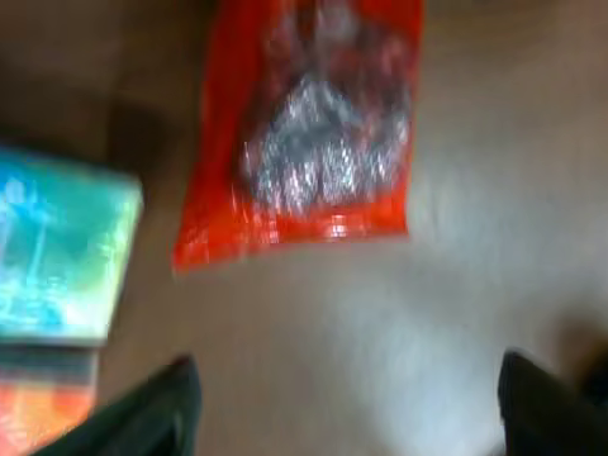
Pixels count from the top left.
Looking down the gripper's axis, how far ahead of the tips is the green packet near <42, 213>? No need to be exact.
44 mm

With respect to the gripper, is the green packet near <42, 213> located on the left or on the right?
left

Given the wrist camera frame, should the end effector be moved up or down to point directly at the green packet near <42, 213>?
up

